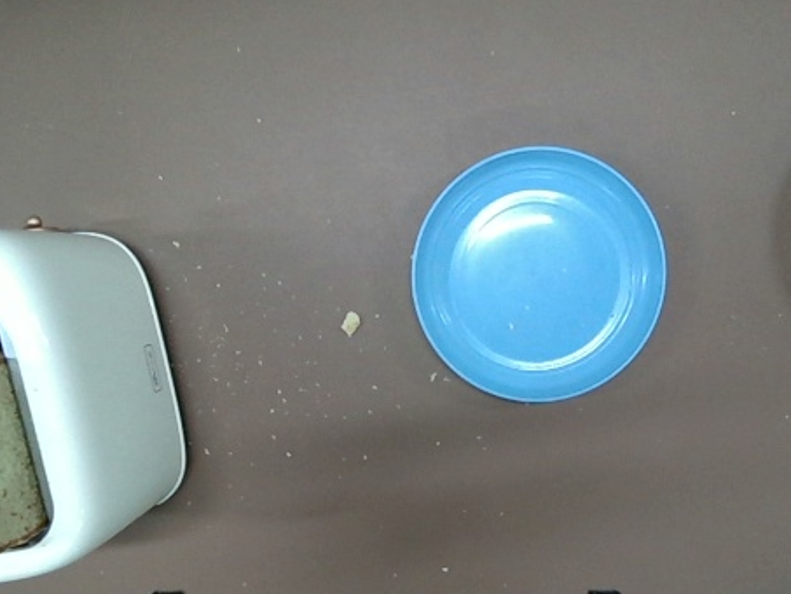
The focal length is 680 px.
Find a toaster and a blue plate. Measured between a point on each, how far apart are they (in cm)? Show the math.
Toaster: pixel (60, 299), depth ≈ 42.5 cm
Blue plate: pixel (540, 259), depth ≈ 54.2 cm
Offset across the image ≈ 32.4 cm
Depth offset = 54.2 - 42.5 = 11.7 cm
Total distance = √(offset across the image² + depth offset²) = √(32.4² + 11.7²) = 34.4 cm
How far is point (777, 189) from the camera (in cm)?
53.8
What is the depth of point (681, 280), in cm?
54.9
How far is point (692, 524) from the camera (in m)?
0.572
